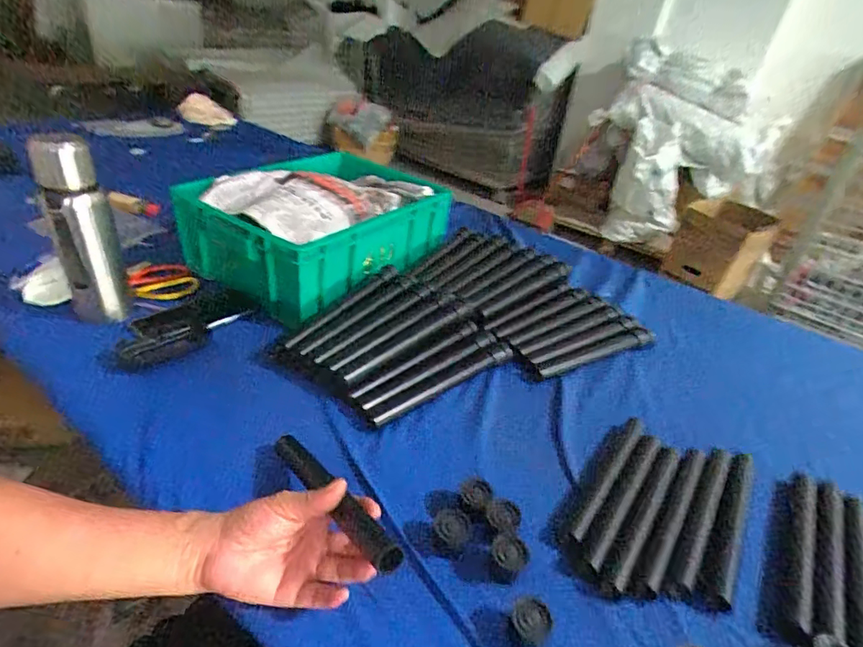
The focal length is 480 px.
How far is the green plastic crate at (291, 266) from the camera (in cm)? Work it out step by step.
Opposite edges: (183, 257), (453, 201)
True size ≈ 49.2 cm
Apparent size = √((453 − 183)² + (257 − 201)²) = 276 px
Distance = focal length × true size / apparent size = 480 × 49.2 / 276 = 85.6 cm
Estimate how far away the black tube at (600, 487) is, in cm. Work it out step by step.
Opposite edges: (636, 418), (570, 537)
True size ≈ 16.2 cm
Apparent size = √((636 − 570)² + (537 − 418)²) = 136 px
Distance = focal length × true size / apparent size = 480 × 16.2 / 136 = 57.2 cm
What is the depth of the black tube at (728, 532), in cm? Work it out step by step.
Opposite edges: (739, 453), (714, 608)
True size ≈ 16.7 cm
Apparent size = √((739 − 714)² + (608 − 453)²) = 157 px
Distance = focal length × true size / apparent size = 480 × 16.7 / 157 = 51.1 cm
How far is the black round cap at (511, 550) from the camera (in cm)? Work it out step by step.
Opposite edges: (508, 533), (509, 572)
True size ≈ 3.6 cm
Apparent size = √((509 − 508)² + (572 − 533)²) = 39 px
Distance = focal length × true size / apparent size = 480 × 3.6 / 39 = 44.3 cm
